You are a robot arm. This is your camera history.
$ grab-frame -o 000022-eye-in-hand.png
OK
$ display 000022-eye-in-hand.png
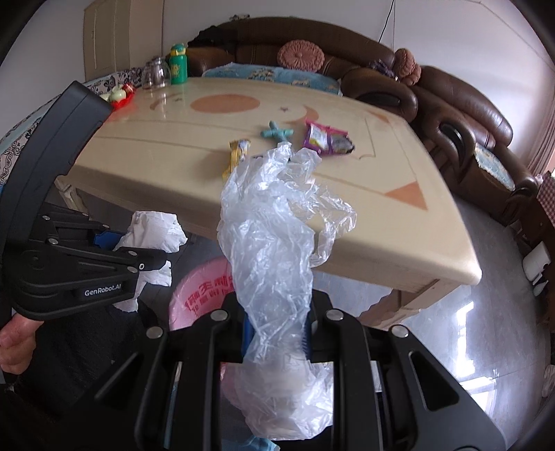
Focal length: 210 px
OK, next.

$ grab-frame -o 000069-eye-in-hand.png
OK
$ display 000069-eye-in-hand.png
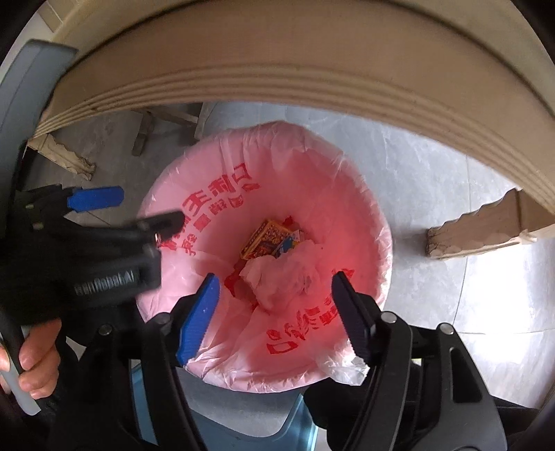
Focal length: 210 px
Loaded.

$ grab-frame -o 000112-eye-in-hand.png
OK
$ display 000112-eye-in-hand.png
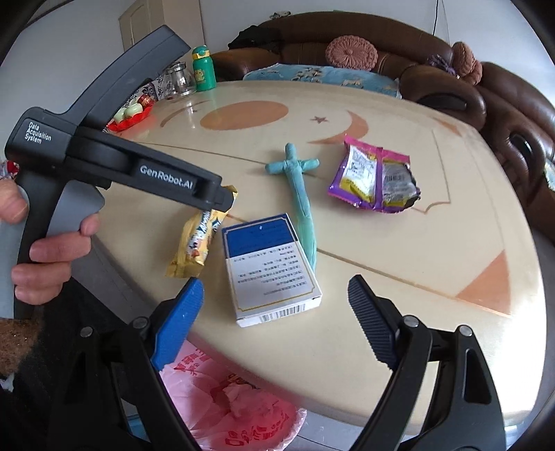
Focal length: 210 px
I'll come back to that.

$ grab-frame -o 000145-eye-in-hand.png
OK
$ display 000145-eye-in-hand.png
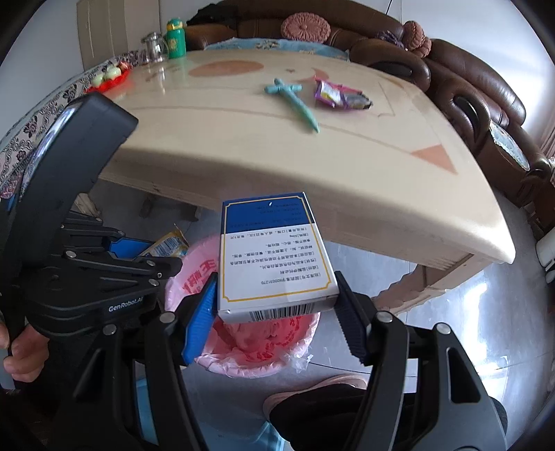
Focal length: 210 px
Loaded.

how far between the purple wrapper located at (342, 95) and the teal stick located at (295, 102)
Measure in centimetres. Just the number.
13.5
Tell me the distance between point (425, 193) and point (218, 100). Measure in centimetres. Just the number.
34.0
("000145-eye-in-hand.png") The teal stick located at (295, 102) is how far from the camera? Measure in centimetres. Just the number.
28.7
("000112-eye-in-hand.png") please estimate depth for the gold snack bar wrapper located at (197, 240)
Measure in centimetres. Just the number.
16.5
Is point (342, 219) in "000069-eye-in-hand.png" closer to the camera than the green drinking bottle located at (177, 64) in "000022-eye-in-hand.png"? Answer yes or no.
yes
